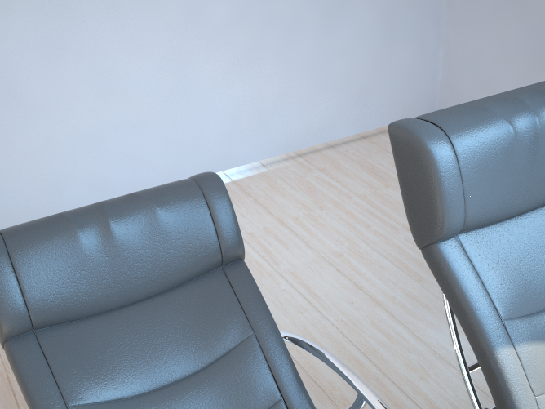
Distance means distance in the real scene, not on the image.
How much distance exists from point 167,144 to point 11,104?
34.0 inches

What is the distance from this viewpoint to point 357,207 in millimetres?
3938

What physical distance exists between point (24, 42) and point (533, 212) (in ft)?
8.30

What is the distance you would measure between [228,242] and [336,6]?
2.48m

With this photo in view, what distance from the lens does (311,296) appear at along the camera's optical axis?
3.25m

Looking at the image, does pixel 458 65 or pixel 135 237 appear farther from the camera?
pixel 458 65

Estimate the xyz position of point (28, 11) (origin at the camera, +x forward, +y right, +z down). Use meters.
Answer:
(3.40, -1.14, -0.90)

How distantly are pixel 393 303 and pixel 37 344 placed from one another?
1702mm

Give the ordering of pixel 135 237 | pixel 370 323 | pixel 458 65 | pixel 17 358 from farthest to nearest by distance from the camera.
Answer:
pixel 458 65 → pixel 370 323 → pixel 135 237 → pixel 17 358

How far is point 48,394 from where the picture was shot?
6.05 ft

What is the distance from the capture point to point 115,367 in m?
1.95

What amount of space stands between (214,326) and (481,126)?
0.92 m

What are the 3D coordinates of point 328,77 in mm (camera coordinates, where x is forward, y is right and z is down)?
(4407, 342, -778)

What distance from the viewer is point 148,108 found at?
3.90m

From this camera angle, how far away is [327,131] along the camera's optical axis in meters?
4.58

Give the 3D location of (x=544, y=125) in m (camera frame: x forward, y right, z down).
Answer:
(1.85, 0.71, -0.21)

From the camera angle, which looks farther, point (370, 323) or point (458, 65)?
point (458, 65)

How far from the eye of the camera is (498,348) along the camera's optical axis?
174cm

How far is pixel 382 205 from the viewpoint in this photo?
156 inches

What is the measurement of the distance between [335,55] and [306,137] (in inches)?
21.1

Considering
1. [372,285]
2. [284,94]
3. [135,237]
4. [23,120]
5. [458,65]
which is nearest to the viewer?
[135,237]

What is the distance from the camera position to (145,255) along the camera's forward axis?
6.83 ft

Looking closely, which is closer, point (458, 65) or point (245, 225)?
point (245, 225)
